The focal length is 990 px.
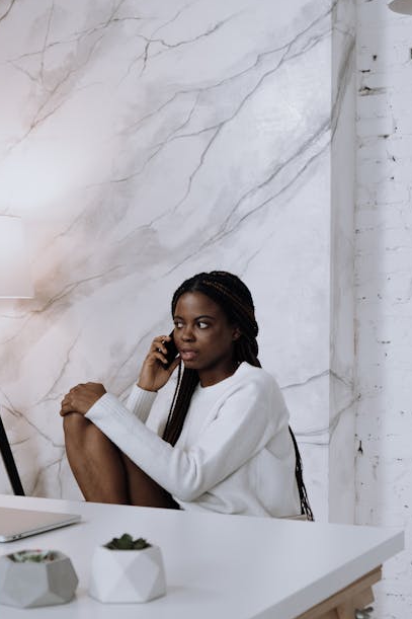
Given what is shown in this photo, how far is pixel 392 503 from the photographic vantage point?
10.8 feet

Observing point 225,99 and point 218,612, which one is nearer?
point 218,612

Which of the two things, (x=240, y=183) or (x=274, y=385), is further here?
(x=240, y=183)

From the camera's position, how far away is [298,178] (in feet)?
10.4

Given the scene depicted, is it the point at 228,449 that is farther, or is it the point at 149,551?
the point at 228,449

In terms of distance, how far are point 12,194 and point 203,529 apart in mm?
2343

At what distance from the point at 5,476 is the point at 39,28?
1.67 meters

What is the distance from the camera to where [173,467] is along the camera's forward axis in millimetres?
2111

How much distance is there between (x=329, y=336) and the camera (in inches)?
123

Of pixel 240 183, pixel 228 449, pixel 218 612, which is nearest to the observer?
pixel 218 612

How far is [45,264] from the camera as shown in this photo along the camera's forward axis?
3.62 meters

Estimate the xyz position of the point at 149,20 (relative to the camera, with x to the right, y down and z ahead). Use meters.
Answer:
(-0.20, -1.00, 3.45)

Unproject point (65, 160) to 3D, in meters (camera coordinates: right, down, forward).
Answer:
(-0.51, -0.54, 3.61)

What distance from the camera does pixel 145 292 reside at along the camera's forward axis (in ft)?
11.2

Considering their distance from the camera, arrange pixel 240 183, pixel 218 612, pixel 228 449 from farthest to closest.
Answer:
pixel 240 183 > pixel 228 449 > pixel 218 612

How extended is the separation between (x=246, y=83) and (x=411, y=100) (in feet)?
1.80

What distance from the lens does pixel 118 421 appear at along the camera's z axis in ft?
7.34

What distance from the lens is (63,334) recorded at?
11.7 ft

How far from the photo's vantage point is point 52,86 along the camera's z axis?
3.64m

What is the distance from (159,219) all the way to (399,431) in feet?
3.56

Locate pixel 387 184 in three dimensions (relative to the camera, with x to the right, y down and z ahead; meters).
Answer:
(0.61, -0.42, 3.31)

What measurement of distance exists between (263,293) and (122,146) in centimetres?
75

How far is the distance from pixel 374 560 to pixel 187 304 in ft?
3.25
